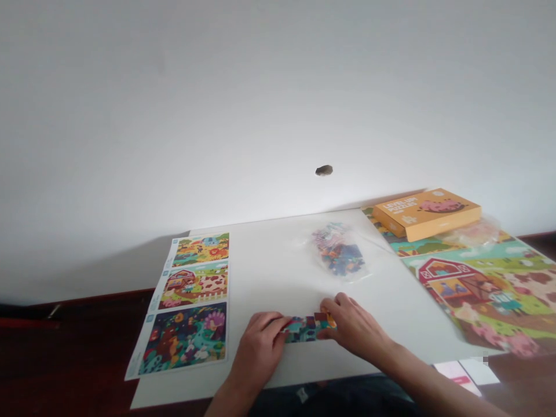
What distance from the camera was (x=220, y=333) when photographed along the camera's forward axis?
14.37 inches

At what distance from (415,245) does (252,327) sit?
1.494ft

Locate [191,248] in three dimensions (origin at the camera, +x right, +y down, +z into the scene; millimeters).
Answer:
(-253, 156, 536)

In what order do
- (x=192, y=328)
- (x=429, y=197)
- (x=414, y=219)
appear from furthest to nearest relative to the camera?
1. (x=429, y=197)
2. (x=414, y=219)
3. (x=192, y=328)

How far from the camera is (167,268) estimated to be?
48.9 centimetres

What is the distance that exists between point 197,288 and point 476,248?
0.69 m

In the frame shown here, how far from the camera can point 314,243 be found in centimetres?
47.3

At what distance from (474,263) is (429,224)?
5.76 inches

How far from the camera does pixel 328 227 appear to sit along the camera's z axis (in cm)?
50.3

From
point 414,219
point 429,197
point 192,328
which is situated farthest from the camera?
point 429,197

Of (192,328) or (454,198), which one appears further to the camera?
(454,198)

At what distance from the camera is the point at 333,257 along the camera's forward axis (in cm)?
44.6

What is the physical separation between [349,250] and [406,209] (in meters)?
0.22

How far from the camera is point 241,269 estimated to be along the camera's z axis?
0.46 metres

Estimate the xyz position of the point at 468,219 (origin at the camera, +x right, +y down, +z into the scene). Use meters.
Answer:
(0.492, 0.039, 0.452)

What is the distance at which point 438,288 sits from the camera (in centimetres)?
38.0

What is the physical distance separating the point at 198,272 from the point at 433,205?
2.181ft

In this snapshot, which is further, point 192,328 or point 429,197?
point 429,197

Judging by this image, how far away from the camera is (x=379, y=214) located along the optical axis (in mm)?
516

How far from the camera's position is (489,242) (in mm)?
409

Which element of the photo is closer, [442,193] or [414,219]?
[414,219]

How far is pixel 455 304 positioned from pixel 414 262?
0.11 meters

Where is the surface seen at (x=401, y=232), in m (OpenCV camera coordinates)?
(0.318, 0.080, 0.458)
